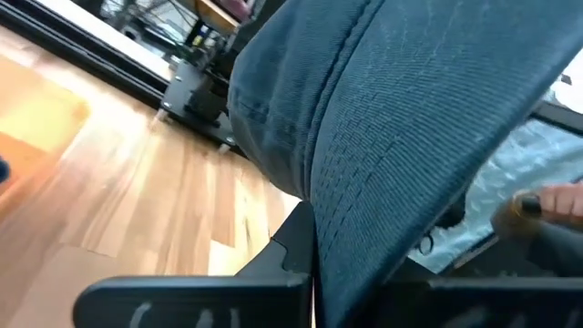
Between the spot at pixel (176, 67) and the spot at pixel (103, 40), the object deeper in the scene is the spot at pixel (176, 67).
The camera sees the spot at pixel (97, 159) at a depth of 0.305 m.
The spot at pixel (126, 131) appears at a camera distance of 0.364 m.
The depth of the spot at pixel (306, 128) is 0.113 m.
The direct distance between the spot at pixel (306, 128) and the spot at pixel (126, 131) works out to 0.331 m.
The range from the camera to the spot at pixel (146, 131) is 0.390 m.
